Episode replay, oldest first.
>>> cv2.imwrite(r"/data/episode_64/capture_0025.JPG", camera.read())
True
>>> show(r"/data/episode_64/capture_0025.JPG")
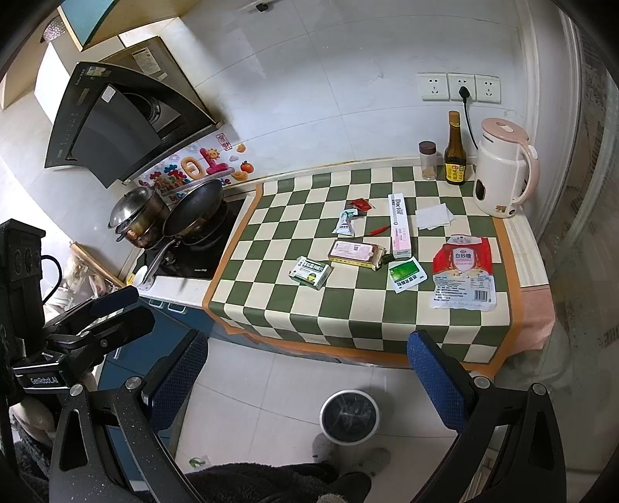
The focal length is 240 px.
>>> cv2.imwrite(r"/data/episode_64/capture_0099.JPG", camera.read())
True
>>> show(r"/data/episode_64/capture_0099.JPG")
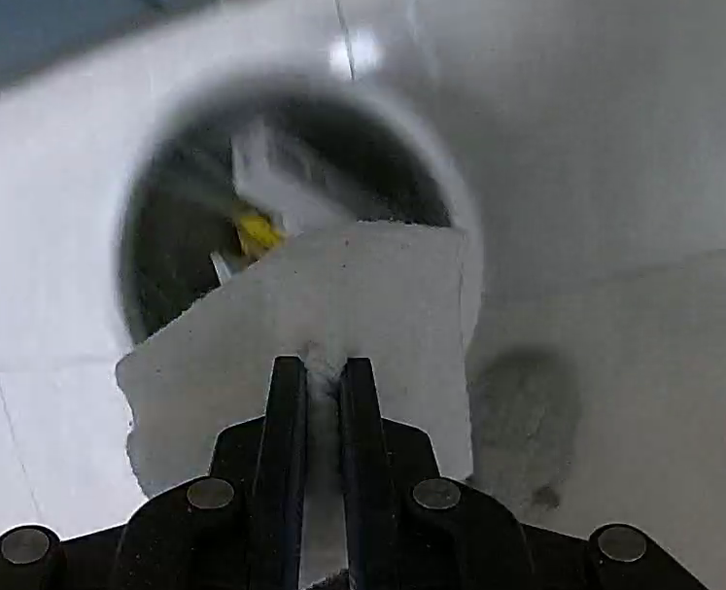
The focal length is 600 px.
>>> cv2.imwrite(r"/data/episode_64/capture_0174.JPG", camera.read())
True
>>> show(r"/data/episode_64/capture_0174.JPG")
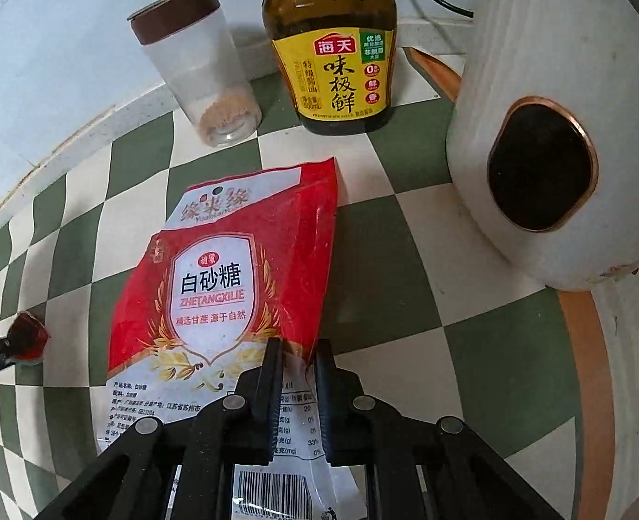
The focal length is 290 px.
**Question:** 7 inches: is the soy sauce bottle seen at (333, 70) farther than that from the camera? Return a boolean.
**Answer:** False

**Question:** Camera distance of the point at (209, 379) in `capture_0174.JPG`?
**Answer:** Somewhere near 4.5 inches.

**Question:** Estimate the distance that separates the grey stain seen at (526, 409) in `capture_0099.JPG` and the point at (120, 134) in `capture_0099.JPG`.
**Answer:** The distance is about 21.2 inches.

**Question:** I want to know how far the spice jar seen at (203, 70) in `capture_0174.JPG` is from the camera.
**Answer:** Close to 5.1 inches.

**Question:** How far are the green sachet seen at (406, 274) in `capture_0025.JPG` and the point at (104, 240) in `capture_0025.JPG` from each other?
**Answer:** My estimate is 56.5 inches.

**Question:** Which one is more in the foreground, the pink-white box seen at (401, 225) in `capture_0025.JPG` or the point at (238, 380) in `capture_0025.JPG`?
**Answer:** It looks like the pink-white box seen at (401, 225) in `capture_0025.JPG` is nearer.

